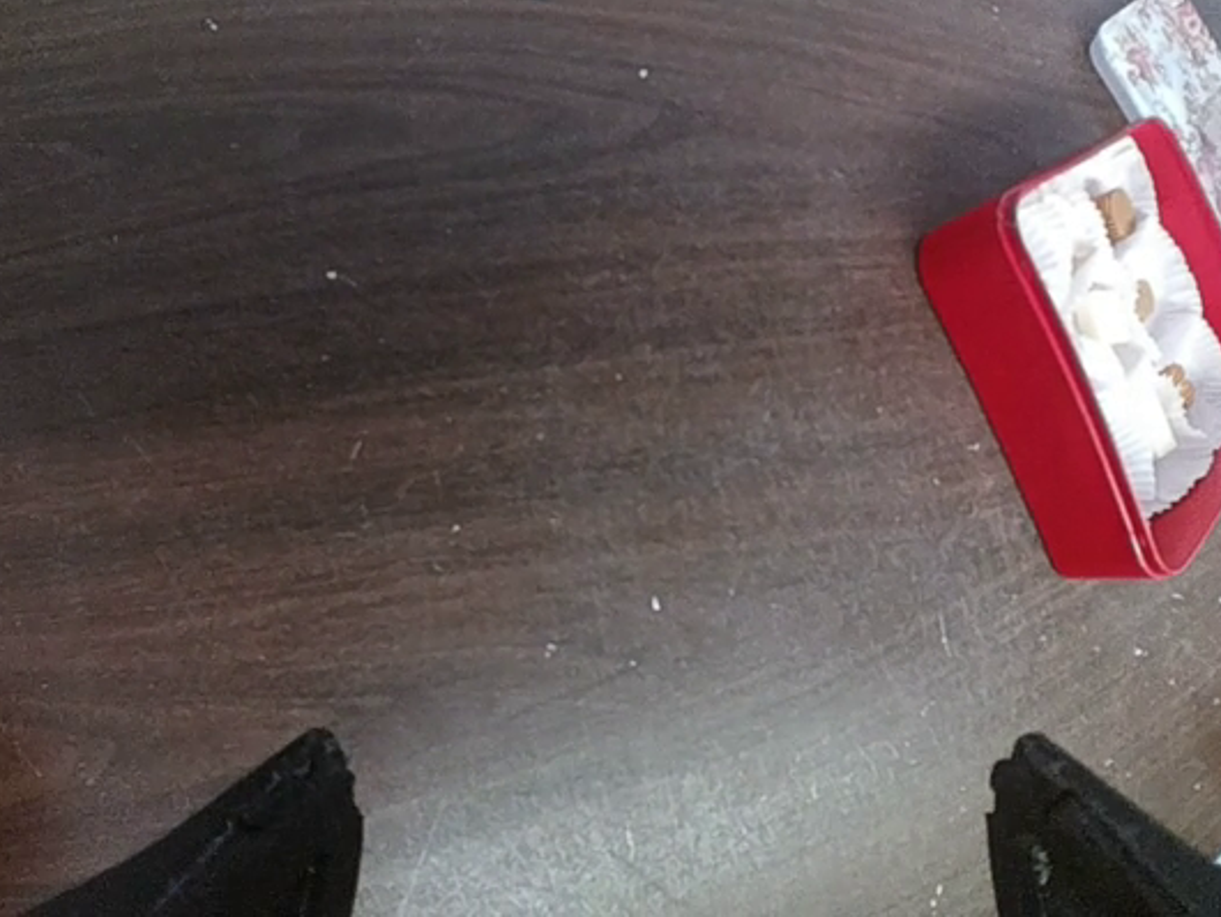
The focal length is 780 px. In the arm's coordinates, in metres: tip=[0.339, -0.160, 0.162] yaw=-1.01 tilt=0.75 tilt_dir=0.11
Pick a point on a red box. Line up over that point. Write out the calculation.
Red box: at (977, 273)
Spot straight below the gripper: (493, 660)
Error right in the picture ~ 0.177 m
Error up in the picture ~ 0.145 m
Picture right, in the arm's axes = (cos(yaw), sin(yaw)) = (cos(-1.01), sin(-1.01)) = (0.532, -0.847)
Picture up, in the arm's axes = (-sin(yaw), cos(yaw)) = (0.847, 0.532)
Move = error right * picture right + error up * picture up = 0.177 * (0.532, -0.847) + 0.145 * (0.847, 0.532) = (0.217, -0.073) m
Target = tip + move = (0.339, -0.160) + (0.217, -0.073) = (0.556, -0.233) m
Length of the move = sqrt(0.217**2 + (-0.073)**2) = 0.229 m
Lined up already (within 0.02 m)? 0.229 >= 0.02, so no
